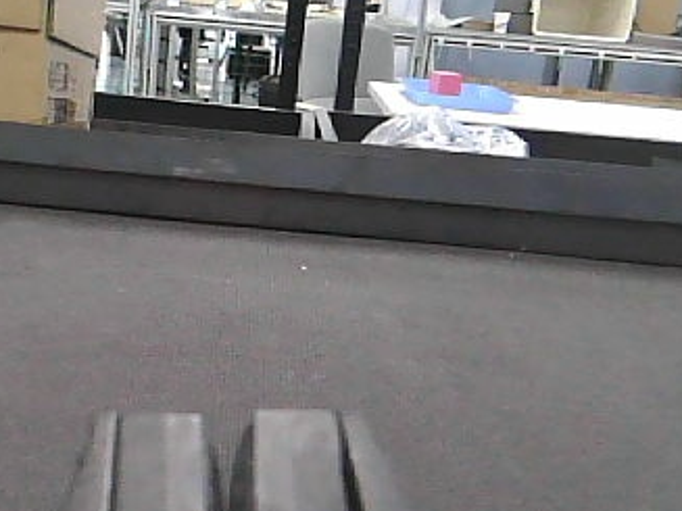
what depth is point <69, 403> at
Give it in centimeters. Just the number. 54.9
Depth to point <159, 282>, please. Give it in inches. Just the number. 29.8
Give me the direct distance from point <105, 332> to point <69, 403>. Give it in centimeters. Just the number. 10.8
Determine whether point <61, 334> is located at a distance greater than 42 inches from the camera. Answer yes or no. No.
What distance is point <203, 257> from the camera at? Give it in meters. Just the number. 0.830
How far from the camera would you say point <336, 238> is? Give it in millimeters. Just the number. 928
